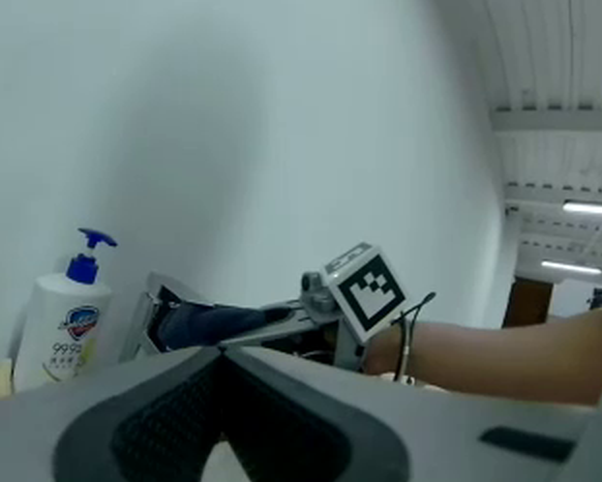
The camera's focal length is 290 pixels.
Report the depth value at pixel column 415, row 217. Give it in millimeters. 988 mm from the camera.
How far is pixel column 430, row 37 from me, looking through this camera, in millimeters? Somewhere near 1015 mm.
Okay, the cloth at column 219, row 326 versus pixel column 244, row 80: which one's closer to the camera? The cloth at column 219, row 326, by the look of it.
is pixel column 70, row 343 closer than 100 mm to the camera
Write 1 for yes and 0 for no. 0
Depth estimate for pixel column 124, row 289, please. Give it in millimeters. Maybe 339 mm.
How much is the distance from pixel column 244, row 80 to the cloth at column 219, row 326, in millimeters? Best guess: 370 mm.
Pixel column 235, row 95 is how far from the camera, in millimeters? Around 410 mm.
